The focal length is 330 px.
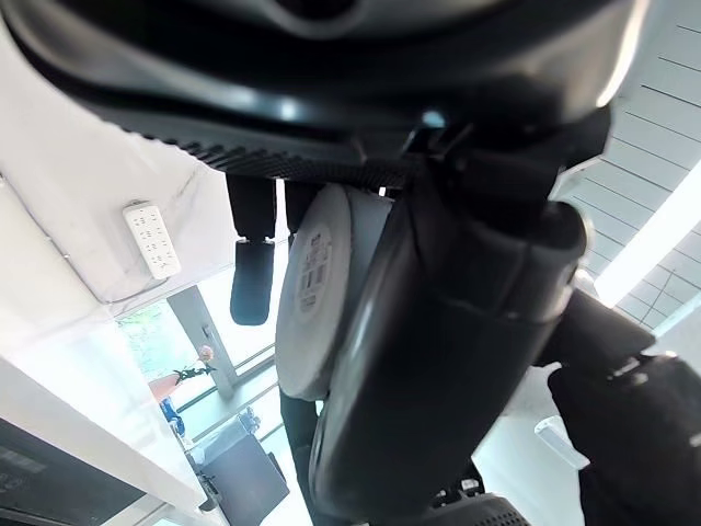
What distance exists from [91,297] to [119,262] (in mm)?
123

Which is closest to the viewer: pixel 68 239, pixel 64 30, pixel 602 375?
pixel 64 30

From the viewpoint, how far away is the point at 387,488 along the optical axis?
78 millimetres

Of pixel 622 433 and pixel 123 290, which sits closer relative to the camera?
pixel 622 433

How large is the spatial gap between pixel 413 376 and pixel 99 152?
2.797ft

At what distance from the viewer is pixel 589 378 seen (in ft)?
0.310

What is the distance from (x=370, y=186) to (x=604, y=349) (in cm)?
7.9

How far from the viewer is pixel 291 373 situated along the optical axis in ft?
0.323

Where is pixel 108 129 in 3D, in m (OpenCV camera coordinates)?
(-0.502, -0.283, 0.654)

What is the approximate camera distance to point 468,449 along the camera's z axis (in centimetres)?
7.1

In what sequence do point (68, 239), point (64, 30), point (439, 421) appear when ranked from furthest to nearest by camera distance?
point (68, 239)
point (439, 421)
point (64, 30)

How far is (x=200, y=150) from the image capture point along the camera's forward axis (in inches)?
2.54

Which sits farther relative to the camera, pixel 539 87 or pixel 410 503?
pixel 410 503

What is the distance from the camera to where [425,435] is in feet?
0.228

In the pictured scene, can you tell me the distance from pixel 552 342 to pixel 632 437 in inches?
1.70

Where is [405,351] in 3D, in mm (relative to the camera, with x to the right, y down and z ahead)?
(7, 14, 61)

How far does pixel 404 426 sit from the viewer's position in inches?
2.71

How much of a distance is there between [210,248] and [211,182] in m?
0.213

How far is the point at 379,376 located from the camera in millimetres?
64

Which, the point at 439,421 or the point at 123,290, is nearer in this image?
the point at 439,421

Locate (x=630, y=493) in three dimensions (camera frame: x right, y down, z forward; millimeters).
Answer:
(80, 66, 100)

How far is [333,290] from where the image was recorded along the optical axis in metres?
0.086

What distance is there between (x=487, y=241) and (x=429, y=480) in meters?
0.057
